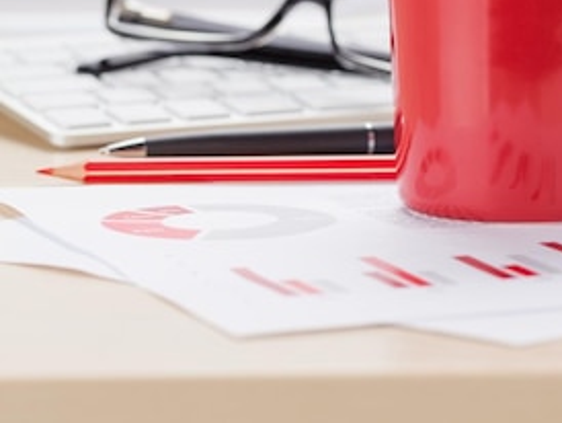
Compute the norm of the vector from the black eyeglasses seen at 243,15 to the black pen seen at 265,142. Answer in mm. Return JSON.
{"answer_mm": 334}
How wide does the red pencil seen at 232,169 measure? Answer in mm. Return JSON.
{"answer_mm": 6}
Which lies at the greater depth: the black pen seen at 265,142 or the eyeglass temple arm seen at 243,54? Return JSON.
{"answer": "eyeglass temple arm"}
